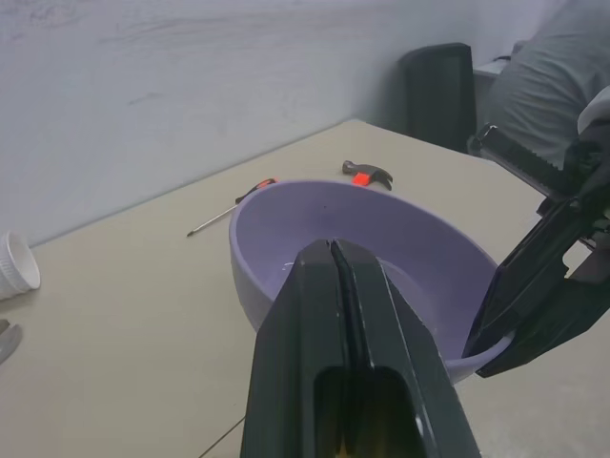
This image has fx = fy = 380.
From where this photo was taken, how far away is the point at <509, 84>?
approximately 87.6cm
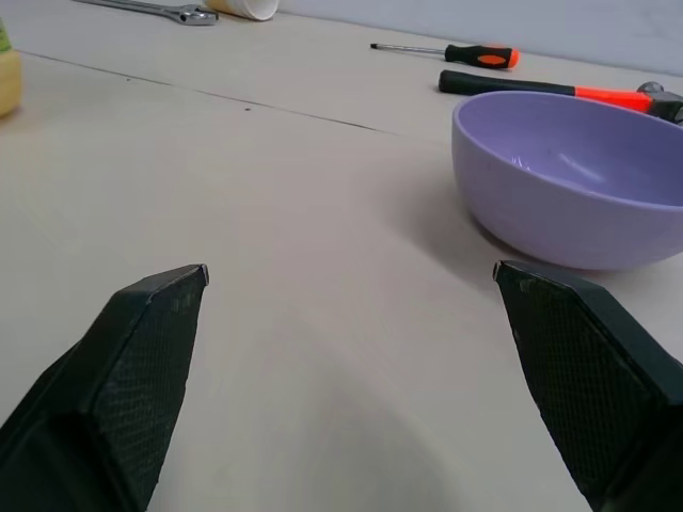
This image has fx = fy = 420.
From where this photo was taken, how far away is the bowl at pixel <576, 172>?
approximately 26.2cm
